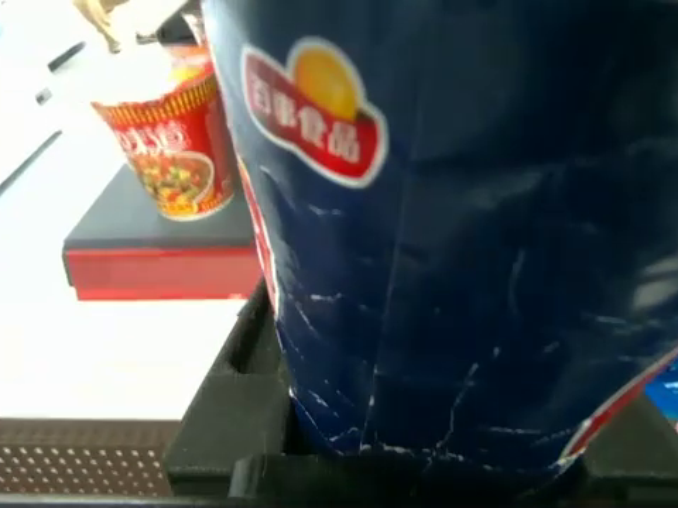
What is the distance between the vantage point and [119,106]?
28.6 centimetres

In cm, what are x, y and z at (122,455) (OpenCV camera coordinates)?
(-13.4, 12.6, 30.0)

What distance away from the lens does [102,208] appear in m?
0.39

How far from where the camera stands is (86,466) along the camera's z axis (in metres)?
0.31

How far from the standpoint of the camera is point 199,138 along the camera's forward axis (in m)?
0.32

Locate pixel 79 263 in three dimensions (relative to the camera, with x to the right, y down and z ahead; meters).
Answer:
(-0.187, 0.007, 0.353)

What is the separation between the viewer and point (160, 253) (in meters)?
0.34

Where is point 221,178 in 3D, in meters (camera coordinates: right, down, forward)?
(-0.083, -0.055, 0.347)

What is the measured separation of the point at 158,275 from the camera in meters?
0.35

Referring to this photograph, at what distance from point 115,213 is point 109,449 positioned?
173mm

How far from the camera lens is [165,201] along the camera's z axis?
0.34 metres

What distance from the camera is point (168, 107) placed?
11.46 inches

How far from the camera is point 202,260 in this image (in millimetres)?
336
